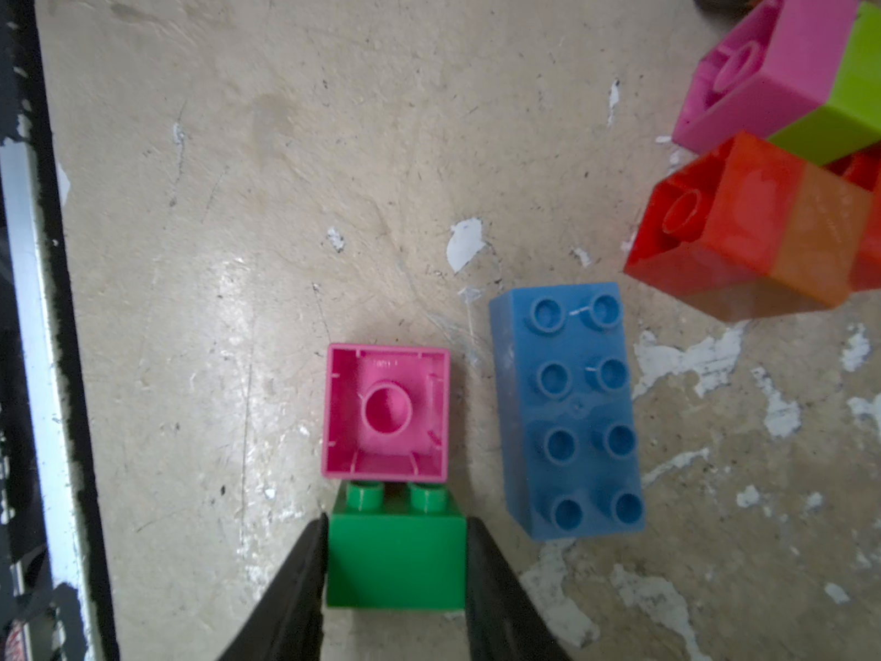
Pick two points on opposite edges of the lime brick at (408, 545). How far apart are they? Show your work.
Physical size ≈ 3.2 cm
Opposite edges: (328, 543), (465, 548)
Size in pixels = √((465 - 328)² + (548 - 543)²) = 137 px
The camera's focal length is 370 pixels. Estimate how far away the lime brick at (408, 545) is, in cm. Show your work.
Depth = focal length × physical size / size in pixels = 370 × 3.2 / 137 = 8.6 cm
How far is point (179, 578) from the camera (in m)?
0.112
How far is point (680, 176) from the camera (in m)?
0.117
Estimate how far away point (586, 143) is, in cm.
12.8
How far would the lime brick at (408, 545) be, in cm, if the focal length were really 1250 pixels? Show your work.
Depth = focal length × physical size / size in pixels = 1250 × 3.2 / 137 = 29.2 cm
